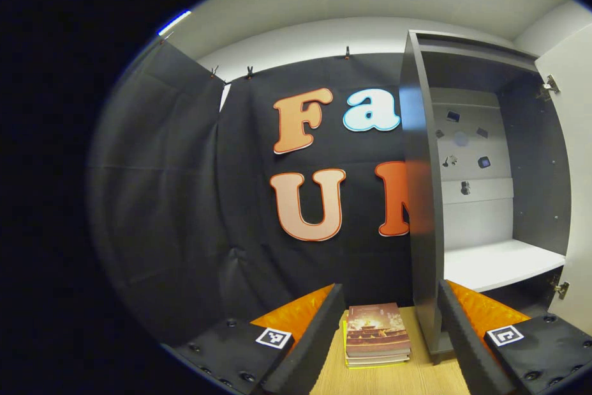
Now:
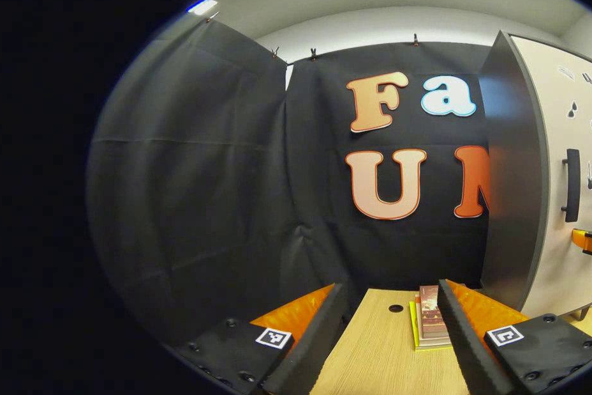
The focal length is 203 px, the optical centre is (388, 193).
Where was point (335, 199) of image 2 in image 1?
[266, 221]
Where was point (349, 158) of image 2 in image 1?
[273, 181]
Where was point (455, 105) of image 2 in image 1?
[378, 119]
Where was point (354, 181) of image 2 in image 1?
[279, 204]
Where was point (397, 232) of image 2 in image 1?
[326, 253]
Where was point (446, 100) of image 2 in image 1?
[368, 114]
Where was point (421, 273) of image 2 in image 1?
[352, 293]
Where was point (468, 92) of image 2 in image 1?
[393, 104]
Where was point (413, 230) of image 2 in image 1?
[341, 250]
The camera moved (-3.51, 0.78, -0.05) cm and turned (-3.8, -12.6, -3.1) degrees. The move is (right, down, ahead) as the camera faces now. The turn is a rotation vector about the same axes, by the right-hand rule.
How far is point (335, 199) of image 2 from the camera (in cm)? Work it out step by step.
Same point in image 1: (266, 221)
Lens distortion: too large to triangulate
Depth by eye ≈ 22.6 cm
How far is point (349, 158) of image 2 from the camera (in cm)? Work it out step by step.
Same point in image 1: (273, 181)
Lens distortion: too large to triangulate
Depth by eye ≈ 21.8 cm
